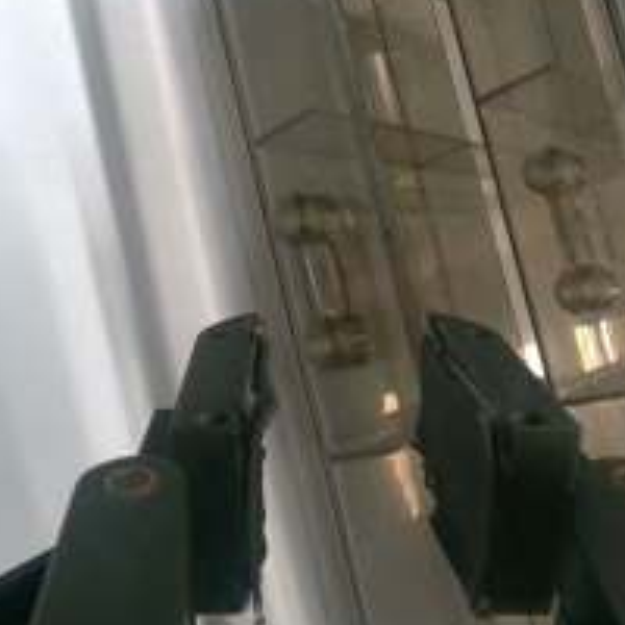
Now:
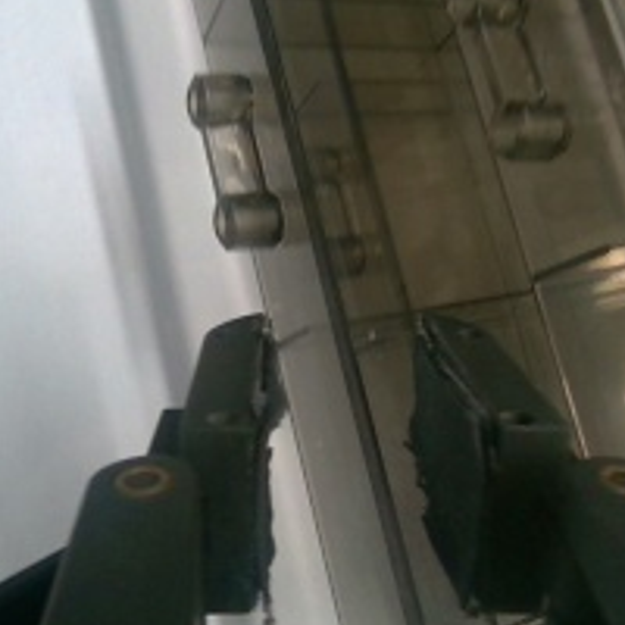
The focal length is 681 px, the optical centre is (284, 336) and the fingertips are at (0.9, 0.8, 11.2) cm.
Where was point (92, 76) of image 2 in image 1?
[86, 139]
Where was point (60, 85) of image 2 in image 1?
[56, 145]
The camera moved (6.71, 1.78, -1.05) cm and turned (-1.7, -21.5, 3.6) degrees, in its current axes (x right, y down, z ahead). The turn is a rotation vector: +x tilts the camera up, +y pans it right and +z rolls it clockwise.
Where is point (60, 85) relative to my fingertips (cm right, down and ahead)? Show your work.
In image 1: (56, 145)
Lens distortion: small
Without the rotation = (56, 145) rotated by (1.7, 21.5, -3.6) degrees = (307, 140)
Disparity in x = 307 − 60 = 247 px
Pixels from centre = 307 − 284 = 23 px
Depth = (focal length × move right − pixels from centre × move ahead) ÷ disparity = (681 × 6.71 − 23 × (-1.05)) ÷ 247 = (4569.51 − (-24.15)) ÷ 247 = 4593.66 ÷ 247 = 18.6 cm
Right of the camera = (x − centre x) × depth ÷ focal length = (60 − 284) × 18.6 ÷ 681 = -6.1 cm
Down from the camera = (y − centre y) × depth ÷ focal length = (85 − 336) × 18.6 ÷ 681 = -6.9 cm
From the fingertips = (right, down, depth) − fingertips = (-6.1, -6.9, 18.6) − (0.9, 0.8, 11.2) = (-7.0, -7.7, 7.4) cm
Would the fingertips close on that exact spot? no
